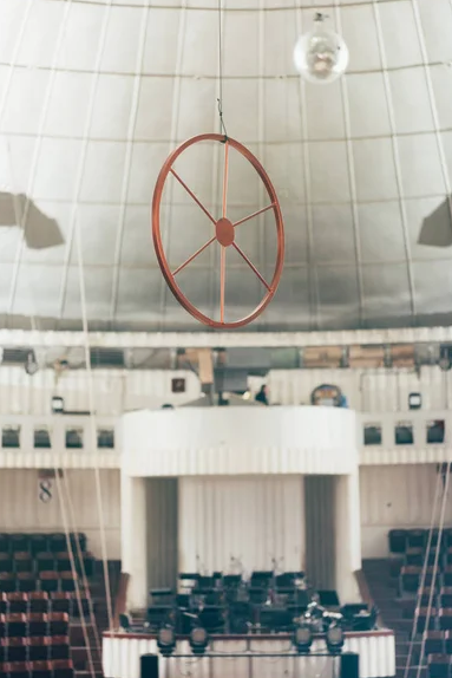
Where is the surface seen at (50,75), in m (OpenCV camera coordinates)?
(-3.58, -5.37, 27.77)

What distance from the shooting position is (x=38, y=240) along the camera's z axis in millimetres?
29366

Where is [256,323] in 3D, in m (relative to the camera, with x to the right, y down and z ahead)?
(0.69, -0.36, 30.61)

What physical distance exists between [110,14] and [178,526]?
10.4 meters

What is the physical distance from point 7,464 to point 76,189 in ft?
19.8

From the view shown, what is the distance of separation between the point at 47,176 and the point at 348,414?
8062mm

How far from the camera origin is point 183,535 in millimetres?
27045

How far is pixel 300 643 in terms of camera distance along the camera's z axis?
23.5m

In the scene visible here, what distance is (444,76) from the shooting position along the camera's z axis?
27.8 m

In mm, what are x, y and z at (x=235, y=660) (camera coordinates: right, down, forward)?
(166, 5670, 24063)

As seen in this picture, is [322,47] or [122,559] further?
[122,559]

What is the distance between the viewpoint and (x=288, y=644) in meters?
24.0

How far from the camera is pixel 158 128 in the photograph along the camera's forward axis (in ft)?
93.1

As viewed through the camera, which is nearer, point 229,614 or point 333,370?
point 229,614

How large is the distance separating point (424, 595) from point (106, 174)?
10874 millimetres

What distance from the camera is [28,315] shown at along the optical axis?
3007 cm

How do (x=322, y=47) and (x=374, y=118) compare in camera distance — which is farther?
(x=374, y=118)

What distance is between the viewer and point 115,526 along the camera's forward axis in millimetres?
30698

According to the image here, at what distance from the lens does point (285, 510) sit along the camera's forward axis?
89.8 feet

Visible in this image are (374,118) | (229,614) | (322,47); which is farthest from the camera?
(374,118)

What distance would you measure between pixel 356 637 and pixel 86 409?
338 inches

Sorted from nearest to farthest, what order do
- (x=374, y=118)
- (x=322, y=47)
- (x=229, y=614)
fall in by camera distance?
(x=322, y=47) → (x=229, y=614) → (x=374, y=118)

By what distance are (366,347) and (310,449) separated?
4712 mm
